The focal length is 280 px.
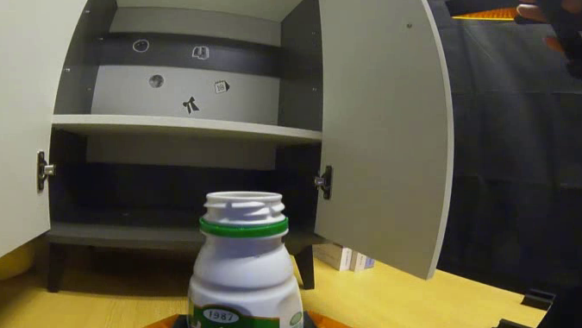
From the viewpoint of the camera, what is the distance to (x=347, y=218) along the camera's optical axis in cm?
42.5

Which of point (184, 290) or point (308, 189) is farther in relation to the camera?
point (308, 189)

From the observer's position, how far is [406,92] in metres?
0.331

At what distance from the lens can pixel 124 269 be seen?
0.451 m

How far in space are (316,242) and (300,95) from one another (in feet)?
1.274

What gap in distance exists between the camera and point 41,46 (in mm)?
223

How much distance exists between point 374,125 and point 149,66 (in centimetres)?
60.0

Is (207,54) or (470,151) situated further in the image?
(470,151)

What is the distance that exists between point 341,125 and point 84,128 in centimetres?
44.1

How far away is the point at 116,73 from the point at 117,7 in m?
0.266

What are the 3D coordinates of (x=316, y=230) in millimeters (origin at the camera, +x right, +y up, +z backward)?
(49, -138, -494)

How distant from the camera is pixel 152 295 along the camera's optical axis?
14.86 inches

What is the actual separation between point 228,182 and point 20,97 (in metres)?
0.538

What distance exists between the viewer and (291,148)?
0.641 metres

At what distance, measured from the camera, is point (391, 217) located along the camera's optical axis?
0.345m

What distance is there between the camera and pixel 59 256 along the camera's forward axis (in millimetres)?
317

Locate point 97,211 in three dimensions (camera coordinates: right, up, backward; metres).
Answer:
(-0.414, -0.112, -0.481)

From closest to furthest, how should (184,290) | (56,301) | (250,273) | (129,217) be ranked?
(250,273)
(56,301)
(184,290)
(129,217)

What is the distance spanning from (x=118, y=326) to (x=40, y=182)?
0.266 metres

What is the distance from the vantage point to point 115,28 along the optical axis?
1.913ft

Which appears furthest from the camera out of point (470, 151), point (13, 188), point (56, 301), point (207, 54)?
point (470, 151)

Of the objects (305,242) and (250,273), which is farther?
(305,242)

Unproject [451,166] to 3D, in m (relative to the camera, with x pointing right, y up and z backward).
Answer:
(0.191, 0.001, -0.287)
